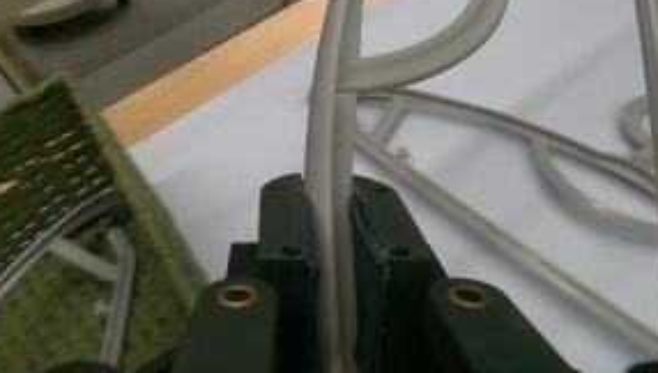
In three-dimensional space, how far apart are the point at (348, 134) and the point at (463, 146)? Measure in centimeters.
27.8 cm
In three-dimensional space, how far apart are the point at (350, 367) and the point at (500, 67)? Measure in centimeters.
37.5 cm
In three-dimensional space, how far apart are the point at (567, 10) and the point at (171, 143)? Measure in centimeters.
35.6 cm
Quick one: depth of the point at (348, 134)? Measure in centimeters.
10.9 cm
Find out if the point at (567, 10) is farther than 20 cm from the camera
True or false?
True
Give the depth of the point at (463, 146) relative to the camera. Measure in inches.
14.6 in
